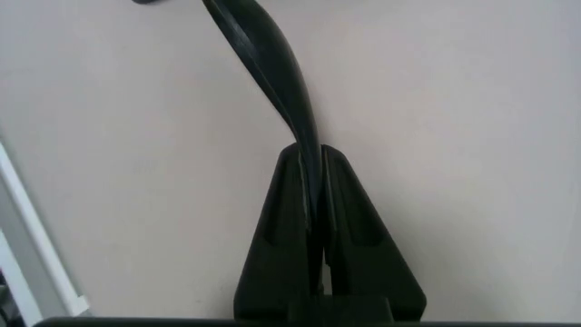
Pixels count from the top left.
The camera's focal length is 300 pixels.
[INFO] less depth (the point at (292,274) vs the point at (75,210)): the point at (292,274)
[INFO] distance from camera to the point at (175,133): 0.153 m
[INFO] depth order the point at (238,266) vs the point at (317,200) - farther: the point at (238,266)
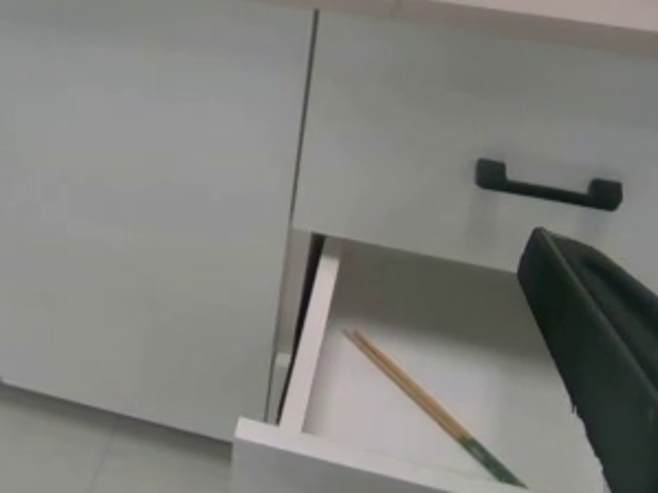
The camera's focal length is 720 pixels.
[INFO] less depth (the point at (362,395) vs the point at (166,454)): the point at (362,395)
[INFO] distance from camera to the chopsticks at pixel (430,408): 0.766 m
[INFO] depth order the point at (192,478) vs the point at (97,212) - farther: the point at (192,478)
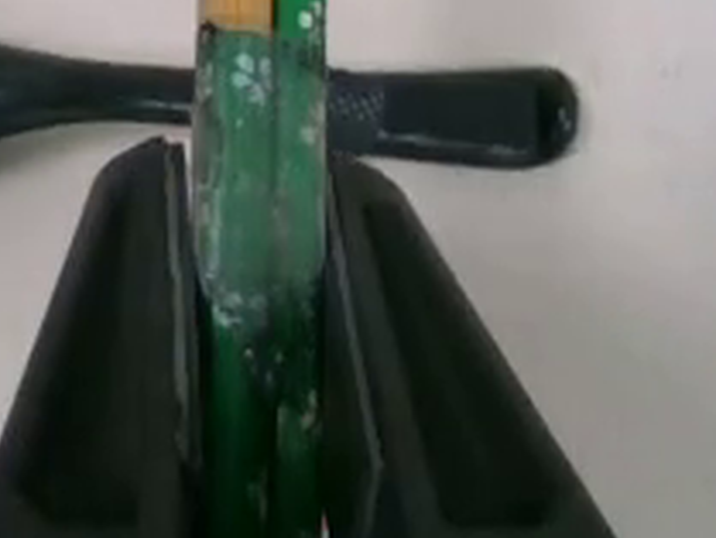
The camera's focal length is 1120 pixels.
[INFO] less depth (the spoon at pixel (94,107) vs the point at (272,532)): the point at (272,532)
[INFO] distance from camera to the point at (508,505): 0.087 m
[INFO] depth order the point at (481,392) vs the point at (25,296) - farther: the point at (25,296)
